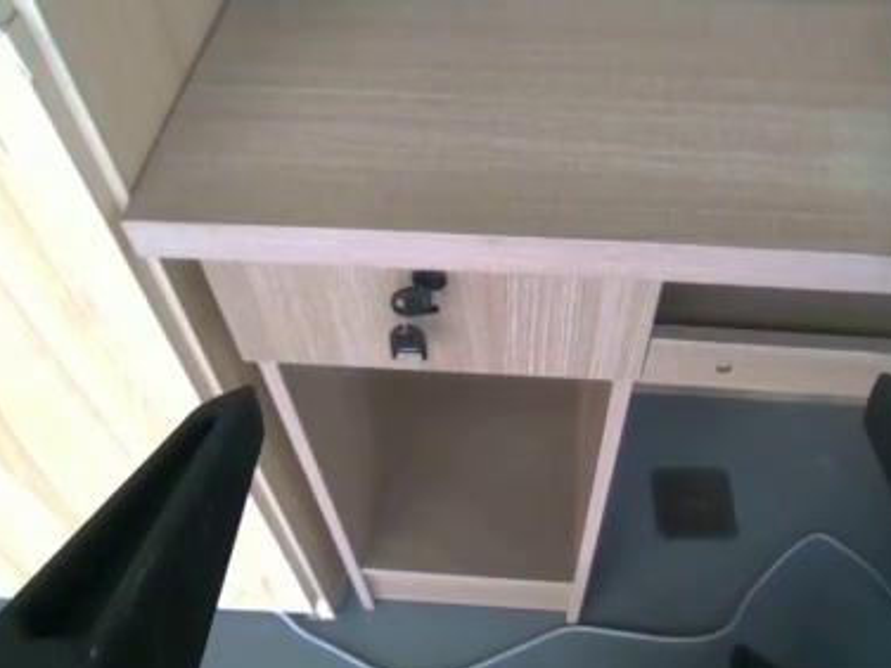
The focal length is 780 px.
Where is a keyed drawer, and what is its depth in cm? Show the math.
Location: (311, 316)
Edge pixels: (224, 313), (648, 330)
Apparent span = sqrt((648 - 224)^2 + (330 - 313)^2) = 424 px
True span ≈ 27.8 cm
Distance = focal length * true span / apparent span = 780 * 27.8 / 424 = 51.1 cm
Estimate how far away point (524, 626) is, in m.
1.016
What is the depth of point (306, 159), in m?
0.460
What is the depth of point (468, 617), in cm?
102.2
